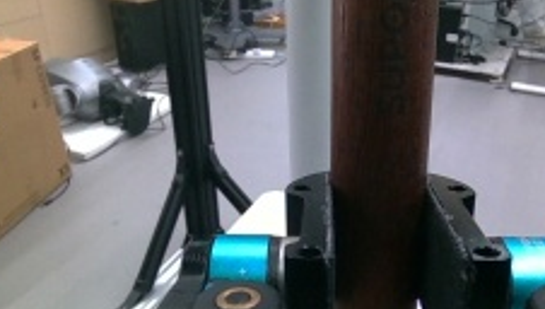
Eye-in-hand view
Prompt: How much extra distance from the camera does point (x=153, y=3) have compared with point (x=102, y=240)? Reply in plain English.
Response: Roughly 141 centimetres.

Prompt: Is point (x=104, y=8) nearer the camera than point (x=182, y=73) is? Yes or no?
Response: No

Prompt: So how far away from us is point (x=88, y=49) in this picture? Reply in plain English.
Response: Around 327 centimetres.

